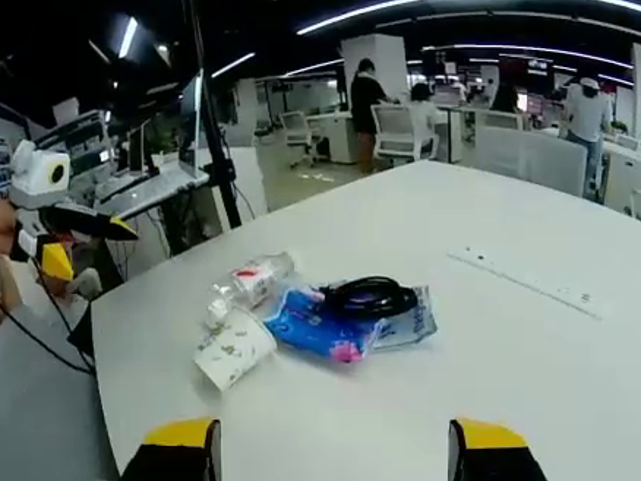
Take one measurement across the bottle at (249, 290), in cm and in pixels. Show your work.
Physical span ≈ 5.8 cm
Edges: (237, 270), (258, 305)
Apparent span = √((258 − 237)² + (305 − 270)²) = 41 px
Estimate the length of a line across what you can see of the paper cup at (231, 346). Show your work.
Physical span ≈ 5.5 cm
Edges: (216, 329), (251, 367)
Apparent span = √((251 − 216)² + (367 − 329)²) = 52 px
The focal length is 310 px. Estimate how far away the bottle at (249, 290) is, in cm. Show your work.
Depth = focal length × physical span ÷ apparent span = 310 × 5.8 ÷ 41 = 43.9 cm
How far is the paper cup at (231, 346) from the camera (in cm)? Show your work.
Depth = focal length × physical span ÷ apparent span = 310 × 5.5 ÷ 52 = 32.8 cm
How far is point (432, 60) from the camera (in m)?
2.71
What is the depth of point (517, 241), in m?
0.52
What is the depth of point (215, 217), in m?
2.06
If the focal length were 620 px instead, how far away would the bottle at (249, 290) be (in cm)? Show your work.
Depth = focal length × physical span ÷ apparent span = 620 × 5.8 ÷ 41 = 87.7 cm
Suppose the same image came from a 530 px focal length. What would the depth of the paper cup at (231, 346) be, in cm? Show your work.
Depth = focal length × physical span ÷ apparent span = 530 × 5.5 ÷ 52 = 56.1 cm
